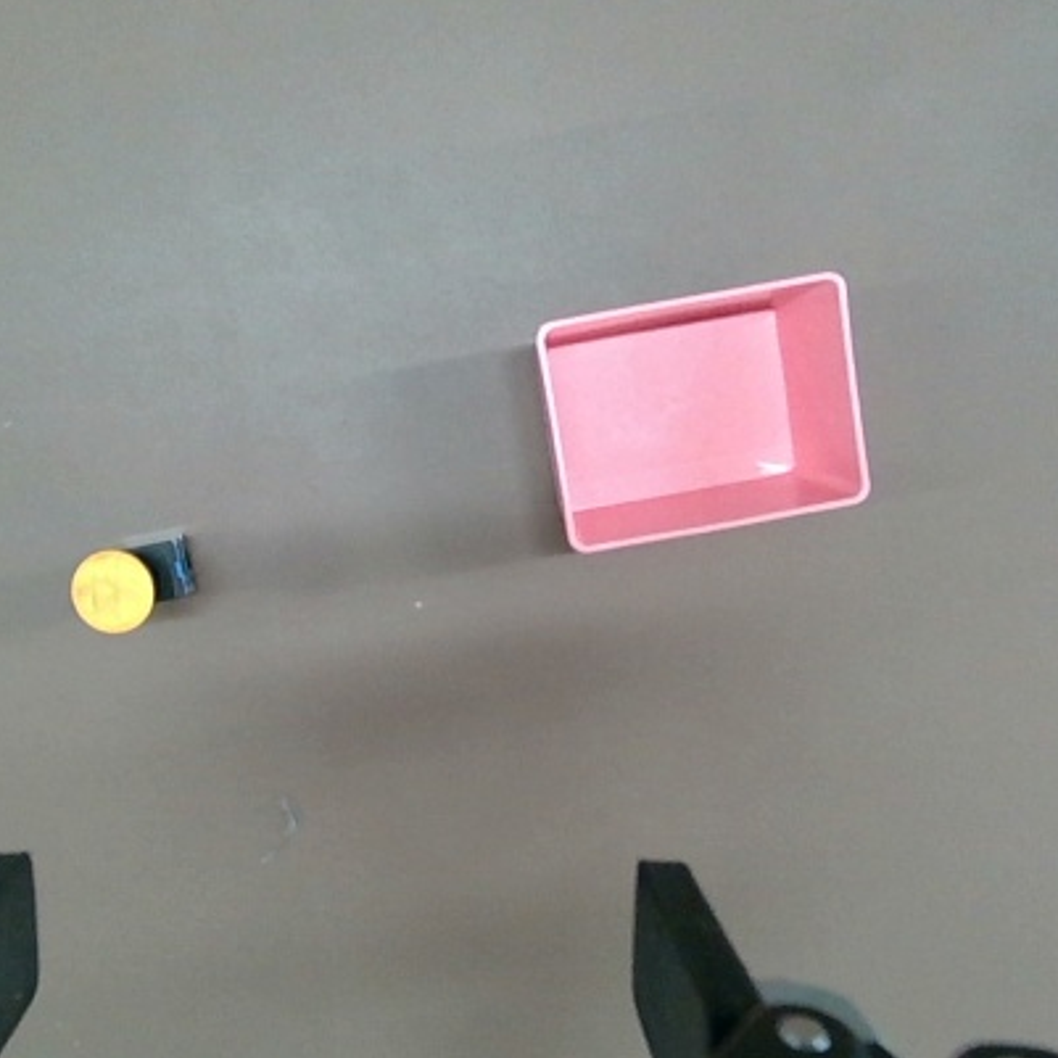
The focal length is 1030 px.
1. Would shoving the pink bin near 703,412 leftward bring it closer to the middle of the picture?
yes
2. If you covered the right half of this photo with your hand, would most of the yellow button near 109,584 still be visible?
yes
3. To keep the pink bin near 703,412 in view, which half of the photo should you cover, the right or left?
left
